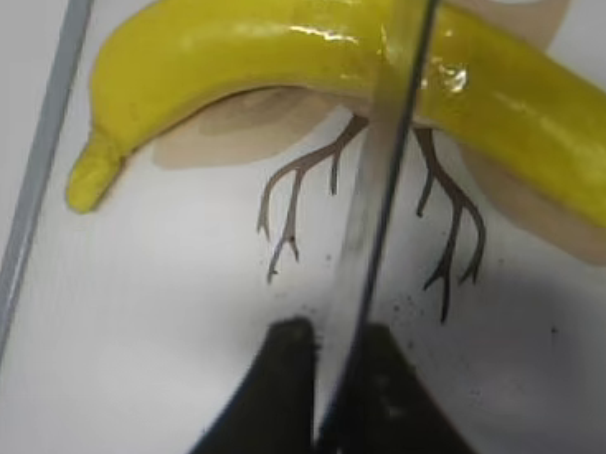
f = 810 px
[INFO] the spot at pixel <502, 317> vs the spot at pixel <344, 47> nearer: The spot at pixel <344, 47>
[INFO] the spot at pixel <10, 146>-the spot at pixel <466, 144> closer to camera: The spot at pixel <466, 144>
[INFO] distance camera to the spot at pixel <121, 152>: 22 cm
